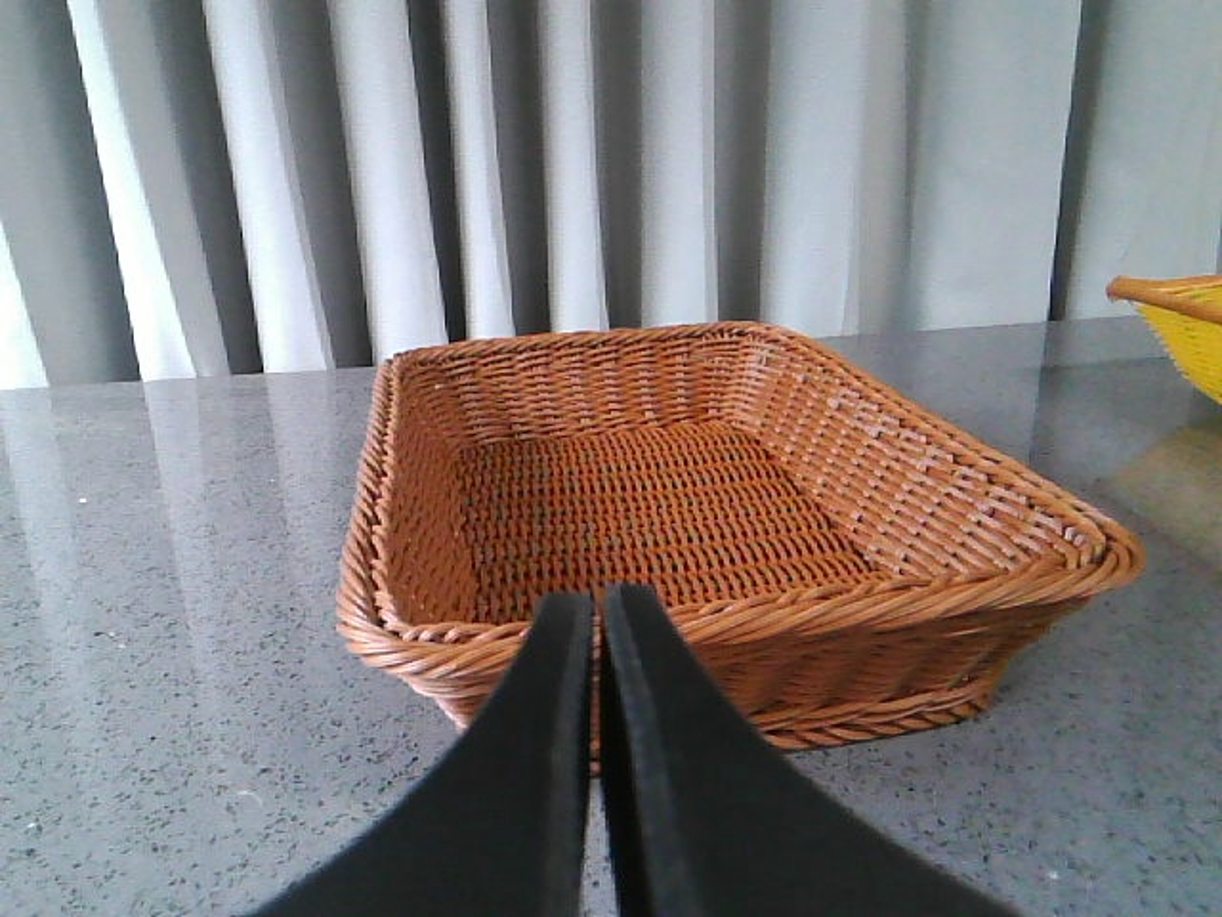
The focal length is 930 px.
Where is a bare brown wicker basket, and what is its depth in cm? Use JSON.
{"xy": [919, 554], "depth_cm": 36.8}
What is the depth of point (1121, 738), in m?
0.30
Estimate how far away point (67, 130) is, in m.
0.69
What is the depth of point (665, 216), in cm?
74.3
